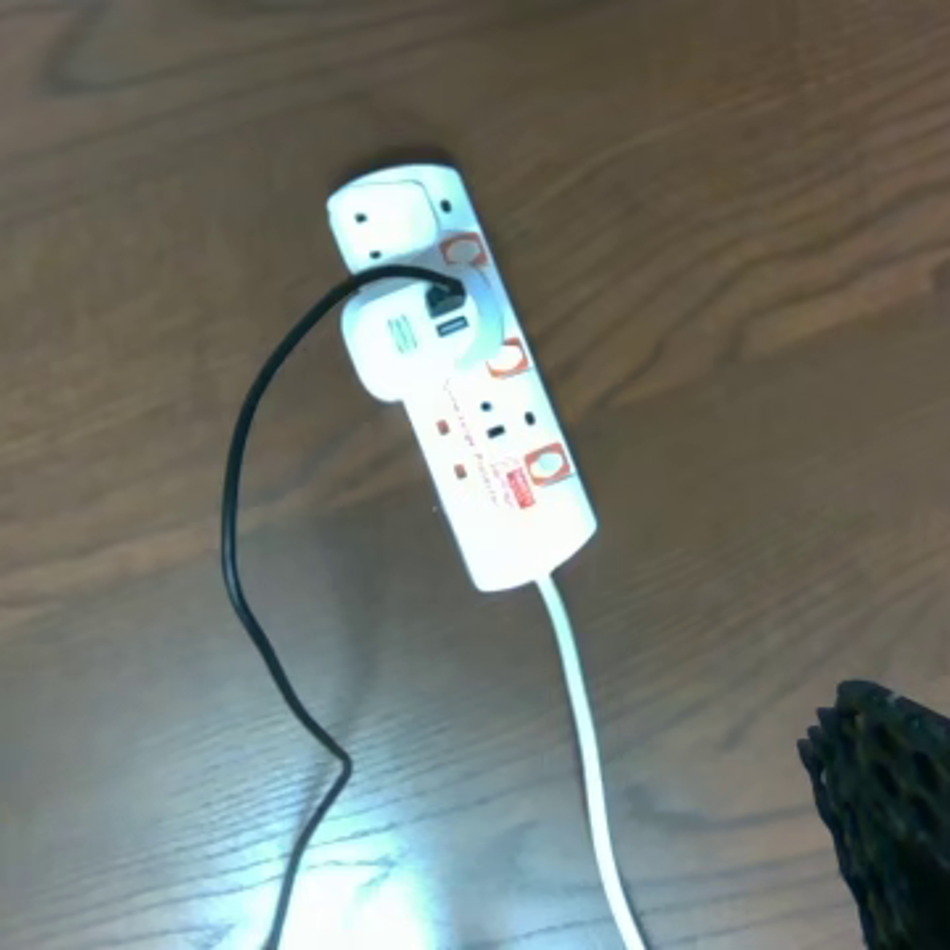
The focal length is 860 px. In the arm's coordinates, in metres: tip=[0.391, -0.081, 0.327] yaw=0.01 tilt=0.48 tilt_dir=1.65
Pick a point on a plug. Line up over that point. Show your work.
Plug: at (397, 336)
Where the gripper would land: (389, 576)
Error right in the picture: about 0.004 m
Error up in the picture: about 0.109 m
Picture right, in the arm's axes = (cos(yaw), sin(yaw)) = (cos(0.01), sin(0.01)) = (1.000, 0.010)
Picture up, in the arm's axes = (-sin(yaw), cos(yaw)) = (-0.010, 1.000)
Move = error right * picture right + error up * picture up = 0.004 * (1.000, 0.010) + 0.109 * (-0.010, 1.000) = (0.003, 0.109) m
New position = tip + move = (0.391, -0.081) + (0.003, 0.109) = (0.394, 0.028) m
Length of the move = sqrt(0.003^2 + 0.109^2) = 0.109 m
Already lined up (within 0.02 m)? 0.109 >= 0.02, so no
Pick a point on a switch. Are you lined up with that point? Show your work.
Switch: at (507, 354)
Where the gripper would land: (389, 576)
Error right in the picture: about 0.056 m
Error up in the picture: about 0.107 m
Picture right, in the arm's axes = (cos(yaw), sin(yaw)) = (cos(0.01), sin(0.01)) = (1.000, 0.010)
Picture up, in the arm's axes = (-sin(yaw), cos(yaw)) = (-0.010, 1.000)
Move = error right * picture right + error up * picture up = 0.056 * (1.000, 0.010) + 0.107 * (-0.010, 1.000) = (0.055, 0.108) m
New position = tip + move = (0.391, -0.081) + (0.055, 0.108) = (0.446, 0.027) m
Length of the move = sqrt(0.055^2 + 0.108^2) = 0.121 m
Lined up (within 0.02 m)? 0.121 >= 0.02, so no
